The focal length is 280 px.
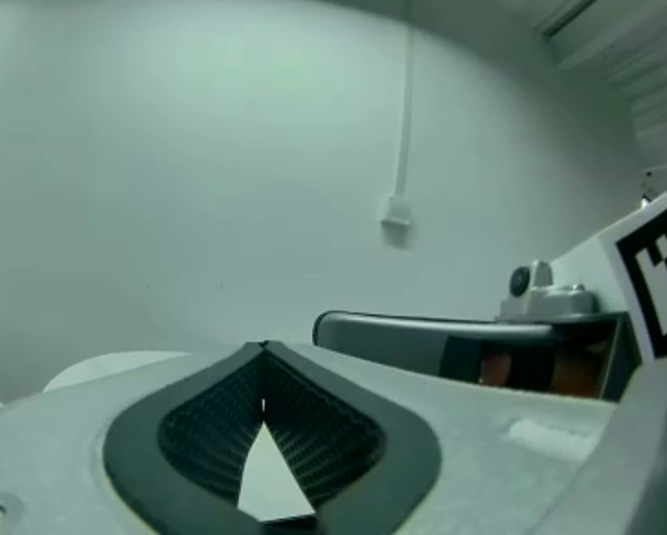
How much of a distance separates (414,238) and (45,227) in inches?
53.57

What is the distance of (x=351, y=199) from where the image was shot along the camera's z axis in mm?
914

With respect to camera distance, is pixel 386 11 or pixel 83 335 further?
pixel 386 11

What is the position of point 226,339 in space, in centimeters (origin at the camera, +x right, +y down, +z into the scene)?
(-34.0, 24.7, 87.4)

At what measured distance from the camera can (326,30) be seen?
32.33 inches

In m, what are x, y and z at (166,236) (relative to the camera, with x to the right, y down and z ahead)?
(-0.538, -0.087, 0.789)

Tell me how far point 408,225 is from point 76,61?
1.466 m

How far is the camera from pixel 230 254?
845 mm

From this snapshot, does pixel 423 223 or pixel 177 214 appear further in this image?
pixel 423 223

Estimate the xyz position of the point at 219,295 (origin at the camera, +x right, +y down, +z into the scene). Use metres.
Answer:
(-0.362, 0.099, 0.852)

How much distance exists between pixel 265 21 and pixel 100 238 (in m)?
1.023

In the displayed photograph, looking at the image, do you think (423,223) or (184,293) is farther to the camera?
(423,223)

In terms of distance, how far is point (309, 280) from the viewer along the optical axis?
914 mm

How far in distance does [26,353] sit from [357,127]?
1.569 meters

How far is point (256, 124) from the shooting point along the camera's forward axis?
810 millimetres

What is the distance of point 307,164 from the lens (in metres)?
0.866

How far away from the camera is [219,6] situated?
2.331 feet

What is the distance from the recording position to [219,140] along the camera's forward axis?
78.9cm

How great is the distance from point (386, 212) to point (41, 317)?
1.330 meters

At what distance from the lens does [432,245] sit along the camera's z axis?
100.4cm

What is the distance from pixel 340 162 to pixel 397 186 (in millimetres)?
218
